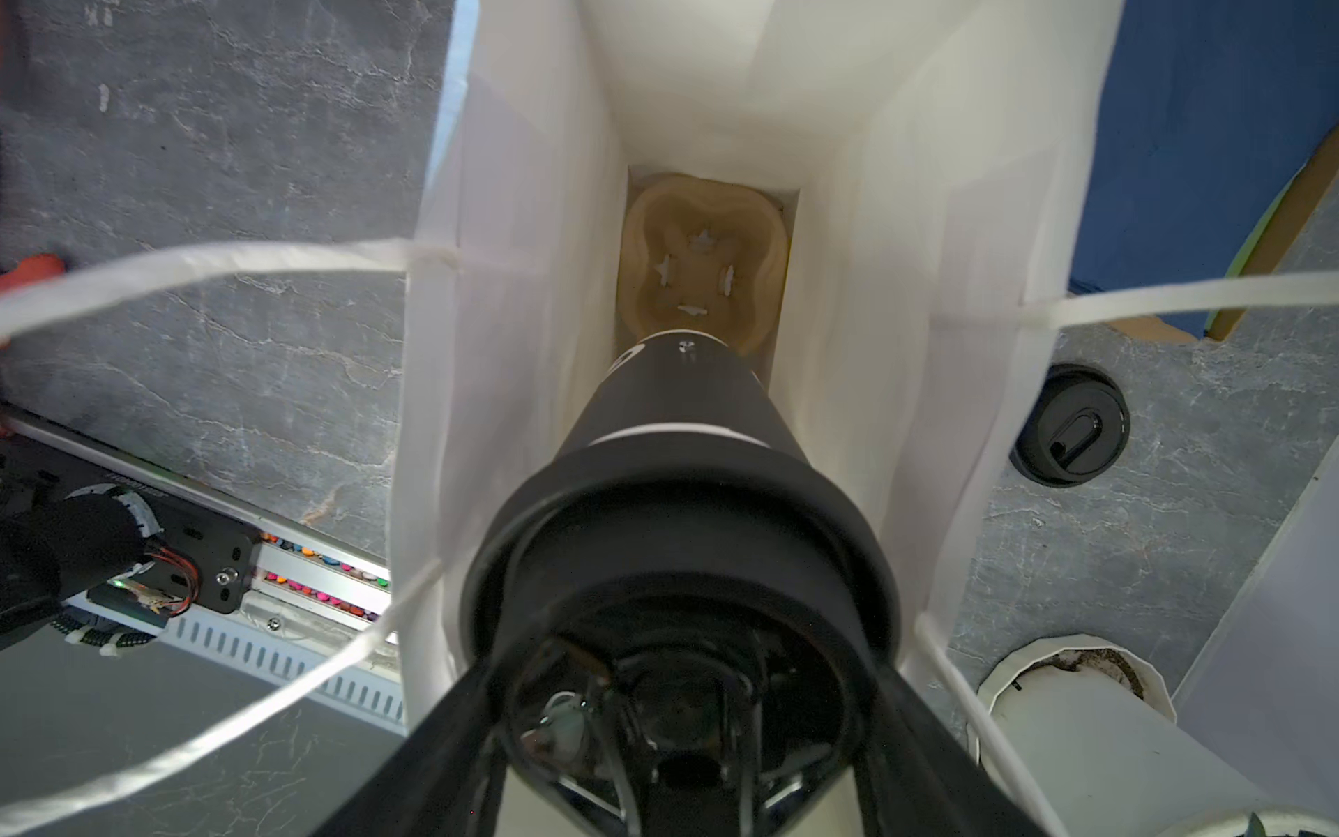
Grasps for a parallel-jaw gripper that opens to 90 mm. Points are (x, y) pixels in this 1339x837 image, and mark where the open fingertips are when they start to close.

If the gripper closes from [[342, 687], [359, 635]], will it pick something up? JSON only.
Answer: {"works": true}

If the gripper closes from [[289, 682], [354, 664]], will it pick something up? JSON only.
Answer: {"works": false, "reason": "too_narrow"}

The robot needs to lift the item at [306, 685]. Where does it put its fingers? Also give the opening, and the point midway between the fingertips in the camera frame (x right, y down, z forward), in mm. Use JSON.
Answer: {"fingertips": [[301, 658], [328, 692]], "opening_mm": 35, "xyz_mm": [-301, 212, 390]}

